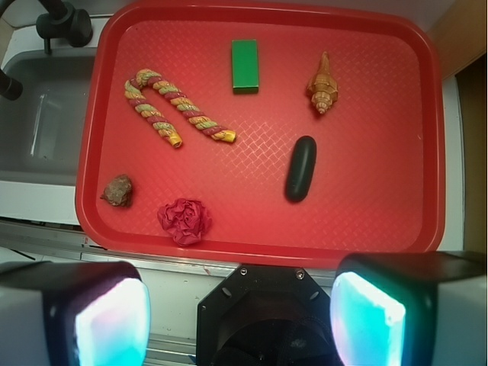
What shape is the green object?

It is a rectangular block.

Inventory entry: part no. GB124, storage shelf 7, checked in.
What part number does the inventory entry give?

The part number is GB124.

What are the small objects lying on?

A red plastic tray

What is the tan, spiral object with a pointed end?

A seashell

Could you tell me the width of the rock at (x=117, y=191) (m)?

I'd say 0.029 m.

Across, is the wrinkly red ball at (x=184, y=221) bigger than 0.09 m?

No.

